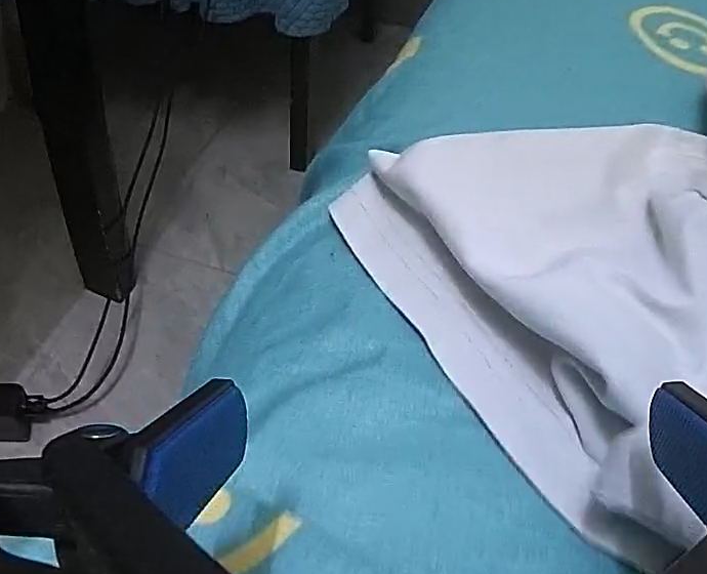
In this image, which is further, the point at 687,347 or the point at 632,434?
the point at 687,347

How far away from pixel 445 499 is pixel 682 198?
145 millimetres

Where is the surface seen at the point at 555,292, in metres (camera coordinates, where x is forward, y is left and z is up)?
(0.238, -0.064, -0.002)

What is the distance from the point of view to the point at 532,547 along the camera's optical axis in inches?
7.63

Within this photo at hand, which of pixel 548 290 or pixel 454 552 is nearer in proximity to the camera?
pixel 454 552

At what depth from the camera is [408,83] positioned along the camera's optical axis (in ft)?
1.275

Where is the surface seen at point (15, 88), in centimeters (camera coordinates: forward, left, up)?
(101.8, 50.2, 27.5)

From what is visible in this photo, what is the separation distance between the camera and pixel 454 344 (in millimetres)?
242

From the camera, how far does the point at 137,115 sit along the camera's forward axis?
955 millimetres

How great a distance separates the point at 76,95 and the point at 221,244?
26.5 centimetres

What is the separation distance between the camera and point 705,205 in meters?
0.258

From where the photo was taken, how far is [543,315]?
231 mm

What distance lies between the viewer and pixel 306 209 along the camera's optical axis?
1.075 ft

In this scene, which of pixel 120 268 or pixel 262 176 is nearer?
pixel 120 268

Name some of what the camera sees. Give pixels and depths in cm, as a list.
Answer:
- bed [362, 418]: 22.9 cm

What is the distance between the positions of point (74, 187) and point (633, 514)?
1.988ft

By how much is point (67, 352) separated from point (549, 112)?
21.46 inches

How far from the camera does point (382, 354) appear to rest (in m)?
0.247
